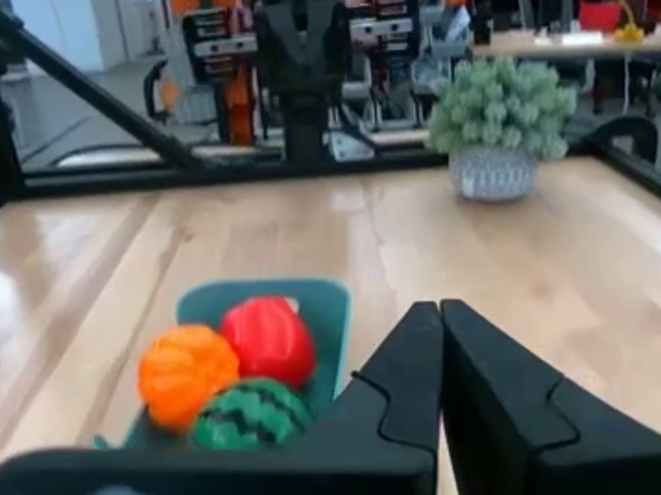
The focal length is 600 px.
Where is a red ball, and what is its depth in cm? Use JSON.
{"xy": [261, 329], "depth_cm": 32.9}
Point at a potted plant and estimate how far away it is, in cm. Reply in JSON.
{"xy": [504, 109], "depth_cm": 56.6}
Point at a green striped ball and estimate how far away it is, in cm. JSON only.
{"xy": [253, 416], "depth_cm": 25.7}
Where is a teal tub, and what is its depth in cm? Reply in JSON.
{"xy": [320, 294], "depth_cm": 35.8}
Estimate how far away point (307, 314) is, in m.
0.36
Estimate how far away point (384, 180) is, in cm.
71.0
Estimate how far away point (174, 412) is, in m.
0.28
